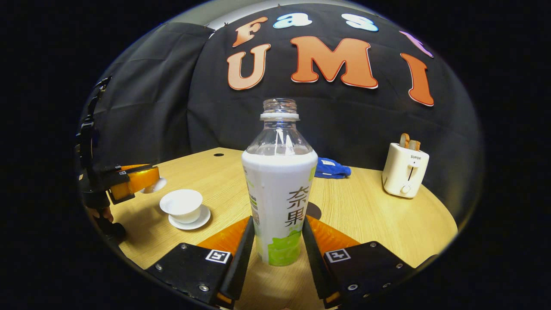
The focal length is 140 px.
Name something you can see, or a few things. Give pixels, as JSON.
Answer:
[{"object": "teacup", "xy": [182, 203]}, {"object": "white toaster", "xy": [404, 170]}, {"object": "uncapped water bottle", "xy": [280, 181]}]

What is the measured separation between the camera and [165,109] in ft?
1.956

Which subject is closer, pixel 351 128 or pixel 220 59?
pixel 351 128

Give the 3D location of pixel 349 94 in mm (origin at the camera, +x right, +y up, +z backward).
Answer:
(261, 261, -390)

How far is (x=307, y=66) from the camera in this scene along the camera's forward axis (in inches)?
16.27

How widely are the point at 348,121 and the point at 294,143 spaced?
17.43 inches

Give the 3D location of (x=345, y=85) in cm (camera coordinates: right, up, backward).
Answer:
(24.7, 29.7, -38.3)

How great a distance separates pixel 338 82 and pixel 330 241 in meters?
0.524

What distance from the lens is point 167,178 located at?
1.264 feet

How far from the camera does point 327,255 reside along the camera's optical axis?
0.214ft

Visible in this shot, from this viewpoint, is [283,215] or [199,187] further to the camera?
[199,187]

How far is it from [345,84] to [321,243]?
525 millimetres

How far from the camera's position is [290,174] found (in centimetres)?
8.6

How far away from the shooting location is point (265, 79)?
20.05 inches

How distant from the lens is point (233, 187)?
356 mm

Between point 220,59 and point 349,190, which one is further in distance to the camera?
point 220,59

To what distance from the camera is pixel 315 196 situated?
33.5 centimetres

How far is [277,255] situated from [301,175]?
0.110 meters
